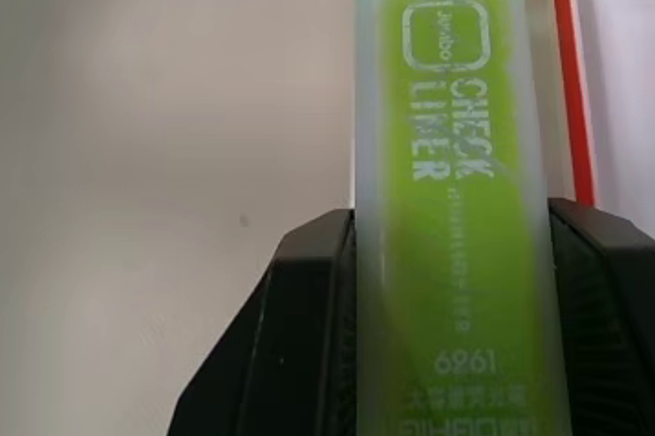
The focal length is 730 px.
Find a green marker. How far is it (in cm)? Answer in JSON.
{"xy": [463, 402], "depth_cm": 8.0}
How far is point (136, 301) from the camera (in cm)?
12.3
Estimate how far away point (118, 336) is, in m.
0.121
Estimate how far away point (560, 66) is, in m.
0.140
